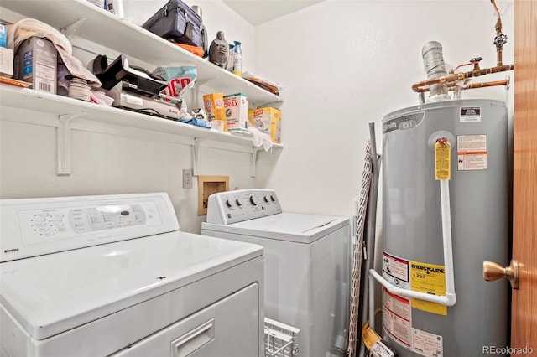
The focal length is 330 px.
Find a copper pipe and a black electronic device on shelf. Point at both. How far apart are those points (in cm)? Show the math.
Copper pipe: pixel (459, 77), depth ≈ 149.9 cm
Black electronic device on shelf: pixel (132, 78), depth ≈ 136.6 cm
Difference in the image plane ≈ 143.8 cm
Depth difference = 149.9 − 136.6 = 13.3 cm
Total distance = √(difference in the image plane² + depth difference²) = √(143.8² + 13.3²) = 144.4 cm
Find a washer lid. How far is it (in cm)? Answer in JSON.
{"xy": [284, 226], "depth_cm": 172.9}
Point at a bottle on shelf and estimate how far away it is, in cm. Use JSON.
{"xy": [237, 59], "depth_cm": 199.9}
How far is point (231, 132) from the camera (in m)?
1.921
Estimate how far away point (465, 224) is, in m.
1.340
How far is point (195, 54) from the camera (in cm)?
166.3
